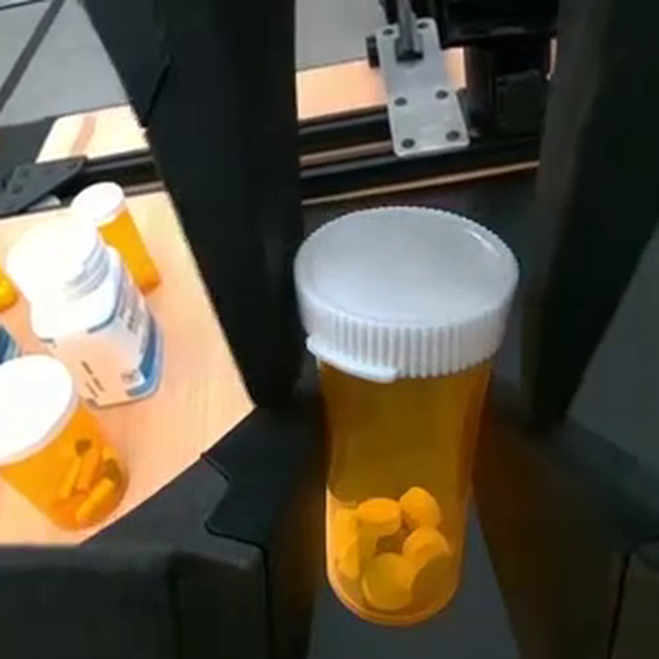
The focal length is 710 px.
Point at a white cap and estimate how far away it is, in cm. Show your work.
Position in the image: (403, 270)
Endpoints: (301, 305), (517, 278)
Size in the image = √((517 − 301)² + (305 − 278)²) = 218 px
Physical size ≈ 2.4 cm
Depth = focal length × physical size / size in the image = 710 × 2.4 / 218 = 7.8 cm
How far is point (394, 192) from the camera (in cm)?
47.5
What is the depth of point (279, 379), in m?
0.08
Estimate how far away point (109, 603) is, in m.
0.03
